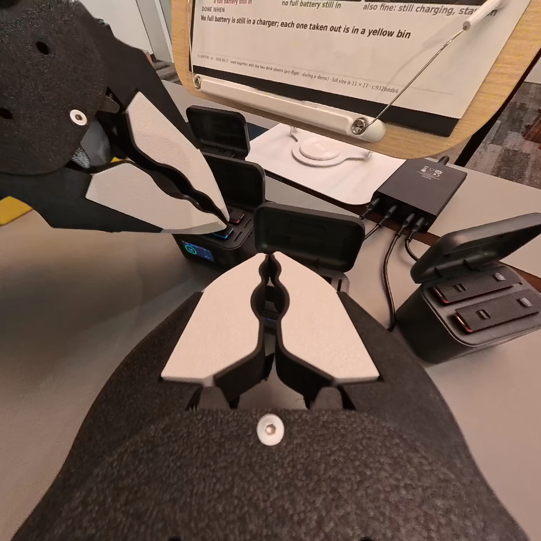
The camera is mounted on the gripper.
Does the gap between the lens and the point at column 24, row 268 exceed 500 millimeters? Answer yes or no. No
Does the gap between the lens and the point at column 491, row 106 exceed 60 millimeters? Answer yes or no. Yes
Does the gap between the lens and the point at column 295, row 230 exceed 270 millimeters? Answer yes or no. No
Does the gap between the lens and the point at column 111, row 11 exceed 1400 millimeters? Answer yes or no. Yes
